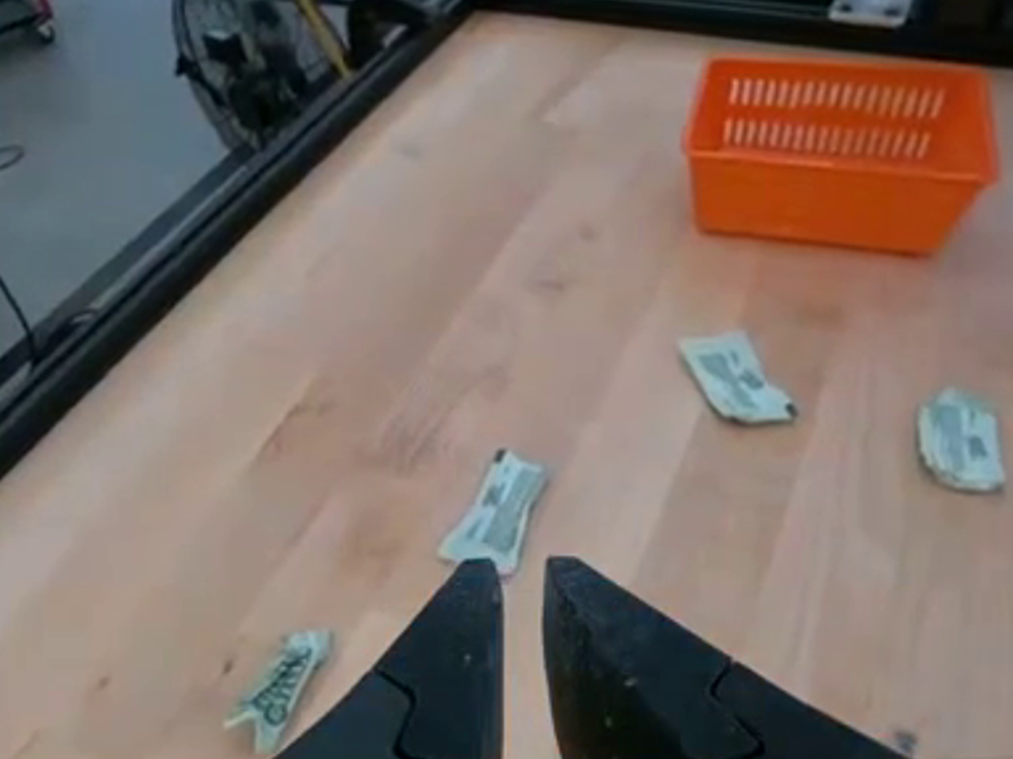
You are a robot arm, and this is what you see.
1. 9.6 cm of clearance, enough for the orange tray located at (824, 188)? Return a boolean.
False
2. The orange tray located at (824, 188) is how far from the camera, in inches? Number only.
17.4
